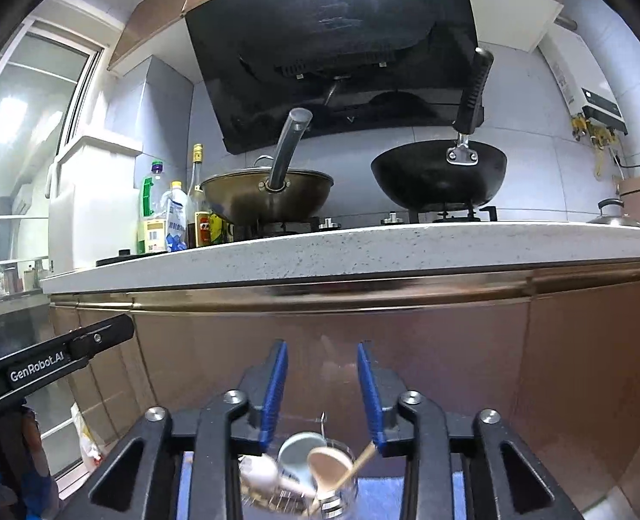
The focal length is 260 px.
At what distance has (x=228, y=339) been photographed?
30.8 cm

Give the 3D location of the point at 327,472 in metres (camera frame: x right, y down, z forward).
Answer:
(0.007, 0.187, 0.179)

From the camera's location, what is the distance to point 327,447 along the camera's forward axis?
195mm

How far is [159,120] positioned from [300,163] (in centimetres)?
59.0

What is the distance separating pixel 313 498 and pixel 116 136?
863 mm

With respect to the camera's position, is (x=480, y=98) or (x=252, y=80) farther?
(x=252, y=80)

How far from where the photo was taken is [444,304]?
250 mm

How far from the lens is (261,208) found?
22.05 inches

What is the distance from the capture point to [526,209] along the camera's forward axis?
69.7cm

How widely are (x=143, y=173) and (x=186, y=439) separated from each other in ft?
2.883

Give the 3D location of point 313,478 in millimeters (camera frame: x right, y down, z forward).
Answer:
(-7, 207, 189)

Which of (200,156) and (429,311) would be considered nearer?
(429,311)

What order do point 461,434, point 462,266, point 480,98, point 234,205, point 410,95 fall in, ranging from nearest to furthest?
point 461,434, point 462,266, point 480,98, point 234,205, point 410,95

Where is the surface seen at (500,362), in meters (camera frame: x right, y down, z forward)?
(0.210, 0.115, 0.237)

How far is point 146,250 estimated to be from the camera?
570 mm

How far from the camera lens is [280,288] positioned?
287mm

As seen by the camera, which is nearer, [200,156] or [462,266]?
[462,266]

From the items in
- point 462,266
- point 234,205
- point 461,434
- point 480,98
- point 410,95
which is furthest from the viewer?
point 410,95

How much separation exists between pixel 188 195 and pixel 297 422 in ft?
2.222

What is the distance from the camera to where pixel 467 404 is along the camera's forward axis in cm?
24.7

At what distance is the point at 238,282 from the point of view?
0.966ft

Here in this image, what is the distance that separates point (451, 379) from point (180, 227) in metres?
0.695

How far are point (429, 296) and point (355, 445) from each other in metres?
0.216
